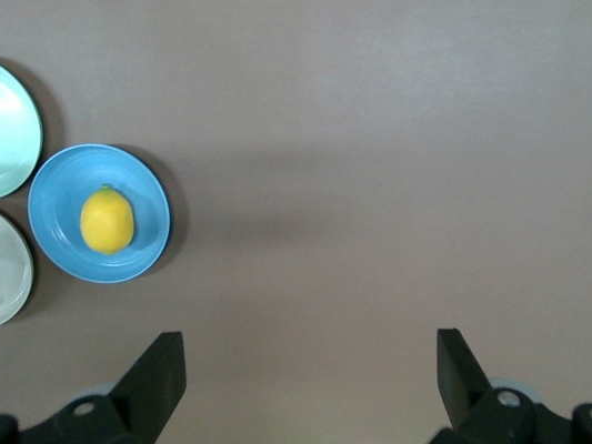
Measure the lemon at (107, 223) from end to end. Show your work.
True size ≈ 7.8 cm
Opposite edges: (89, 197), (124, 247)
Apparent size = sqrt((124 - 89)^2 + (247 - 197)^2) = 61 px
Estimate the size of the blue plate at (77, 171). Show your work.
True size ≈ 19.4 cm
Opposite edges: (47, 161), (150, 265)
Apparent size = sqrt((150 - 47)^2 + (265 - 161)^2) = 146 px
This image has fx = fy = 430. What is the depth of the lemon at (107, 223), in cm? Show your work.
Depth = focal length * true size / apparent size = 430 * 7.8 / 61 = 55.0 cm
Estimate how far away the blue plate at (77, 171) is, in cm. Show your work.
Depth = focal length * true size / apparent size = 430 * 19.4 / 146 = 57.1 cm
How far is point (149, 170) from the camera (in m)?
0.570
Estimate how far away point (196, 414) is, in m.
0.661
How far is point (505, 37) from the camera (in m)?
0.550
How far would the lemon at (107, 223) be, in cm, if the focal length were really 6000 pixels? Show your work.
Depth = focal length * true size / apparent size = 6000 * 7.8 / 61 = 767.2 cm
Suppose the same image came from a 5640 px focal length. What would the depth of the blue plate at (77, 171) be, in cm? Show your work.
Depth = focal length * true size / apparent size = 5640 * 19.4 / 146 = 749.4 cm
